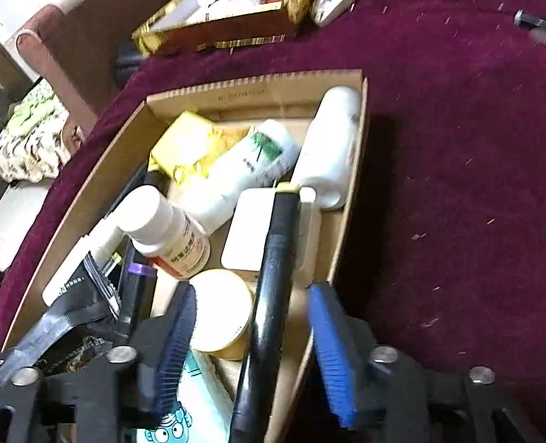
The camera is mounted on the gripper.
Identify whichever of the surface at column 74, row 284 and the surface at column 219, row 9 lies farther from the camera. The surface at column 219, row 9.
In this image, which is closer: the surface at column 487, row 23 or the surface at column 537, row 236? Closer: the surface at column 537, row 236
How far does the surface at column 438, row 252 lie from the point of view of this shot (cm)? The camera is 16.3 centimetres from the surface at column 438, row 252.
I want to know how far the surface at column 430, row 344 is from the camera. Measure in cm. Roughly 14.1 centimetres from the viewpoint.
